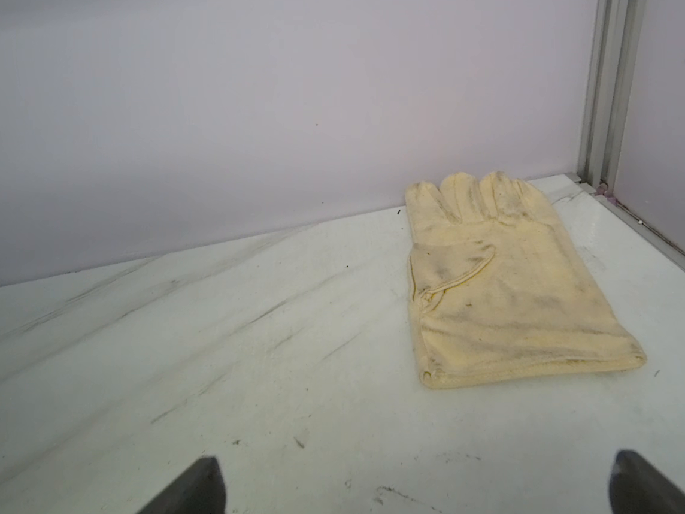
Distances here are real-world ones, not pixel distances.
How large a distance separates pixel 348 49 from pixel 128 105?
19.9 cm

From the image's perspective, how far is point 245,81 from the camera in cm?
38.0

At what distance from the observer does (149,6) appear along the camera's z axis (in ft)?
1.148

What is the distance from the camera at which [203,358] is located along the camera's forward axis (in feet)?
0.978

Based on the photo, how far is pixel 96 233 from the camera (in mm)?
447

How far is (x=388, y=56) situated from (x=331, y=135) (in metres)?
0.090

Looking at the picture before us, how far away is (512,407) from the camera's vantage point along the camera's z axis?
0.702 ft

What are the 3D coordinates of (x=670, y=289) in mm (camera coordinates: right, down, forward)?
(233, 21, 250)

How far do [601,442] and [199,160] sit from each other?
39.0 cm

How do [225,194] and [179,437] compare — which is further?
[225,194]

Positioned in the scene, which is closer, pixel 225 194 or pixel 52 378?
pixel 52 378

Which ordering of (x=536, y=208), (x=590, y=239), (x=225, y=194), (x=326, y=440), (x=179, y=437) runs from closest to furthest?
1. (x=326, y=440)
2. (x=179, y=437)
3. (x=590, y=239)
4. (x=536, y=208)
5. (x=225, y=194)

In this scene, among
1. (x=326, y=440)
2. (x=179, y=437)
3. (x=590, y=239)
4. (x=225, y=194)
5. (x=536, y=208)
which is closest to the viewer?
(x=326, y=440)

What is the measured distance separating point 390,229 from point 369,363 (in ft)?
0.496

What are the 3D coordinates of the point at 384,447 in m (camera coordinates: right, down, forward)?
(0.024, 0.094, 0.215)

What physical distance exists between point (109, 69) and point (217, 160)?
104mm

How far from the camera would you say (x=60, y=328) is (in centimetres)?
35.9

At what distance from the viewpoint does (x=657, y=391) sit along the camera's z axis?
0.651 feet

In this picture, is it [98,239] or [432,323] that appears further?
[98,239]

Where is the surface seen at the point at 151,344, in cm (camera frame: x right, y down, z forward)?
(-13.3, 5.8, 32.2)

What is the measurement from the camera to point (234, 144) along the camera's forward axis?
408 millimetres

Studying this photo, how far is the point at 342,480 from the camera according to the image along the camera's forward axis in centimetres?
20.8

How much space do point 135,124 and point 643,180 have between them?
0.496m
